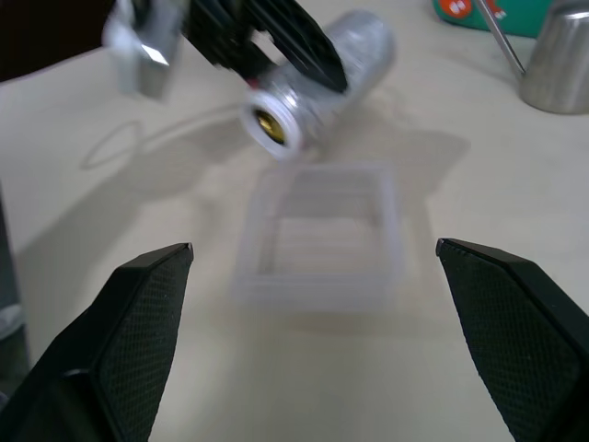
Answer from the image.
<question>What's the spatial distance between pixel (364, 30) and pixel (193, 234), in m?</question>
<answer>0.200</answer>
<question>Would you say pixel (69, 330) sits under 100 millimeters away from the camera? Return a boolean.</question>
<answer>True</answer>
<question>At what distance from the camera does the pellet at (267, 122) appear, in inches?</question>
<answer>8.9</answer>
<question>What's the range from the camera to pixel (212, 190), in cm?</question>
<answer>33.3</answer>
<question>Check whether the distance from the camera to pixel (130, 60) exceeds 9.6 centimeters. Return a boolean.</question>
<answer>True</answer>
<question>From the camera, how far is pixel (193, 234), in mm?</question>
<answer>299</answer>
